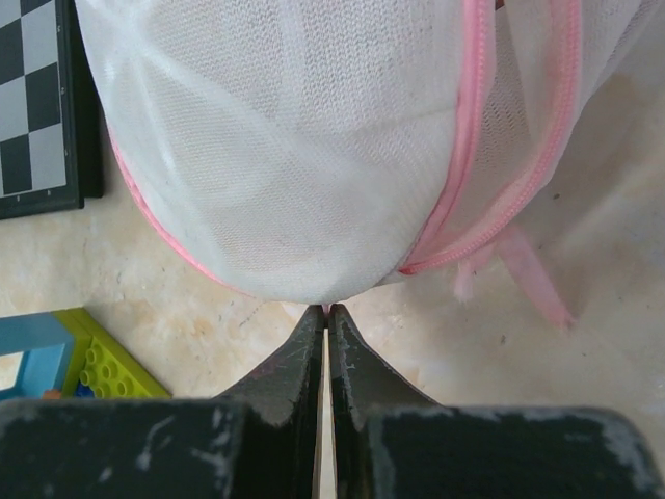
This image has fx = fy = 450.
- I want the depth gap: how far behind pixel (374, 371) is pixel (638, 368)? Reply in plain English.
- The depth of pixel (638, 368) minus the depth of pixel (374, 371) comes out to 5.3 centimetres.
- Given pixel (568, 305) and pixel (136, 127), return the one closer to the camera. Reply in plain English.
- Looking at pixel (568, 305) and pixel (136, 127), what sits nearer the lens is pixel (136, 127).
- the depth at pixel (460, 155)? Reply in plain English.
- The z-distance from the camera to pixel (460, 155) is 9.7 centimetres.
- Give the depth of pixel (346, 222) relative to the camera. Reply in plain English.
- Pixel (346, 222) is at a depth of 11.0 centimetres.
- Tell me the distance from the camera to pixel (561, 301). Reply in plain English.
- The range from the camera to pixel (561, 301) is 15.3 centimetres.
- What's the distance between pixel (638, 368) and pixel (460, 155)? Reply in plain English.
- The 3D distance between pixel (638, 368) and pixel (460, 155) comes to 10.3 centimetres.
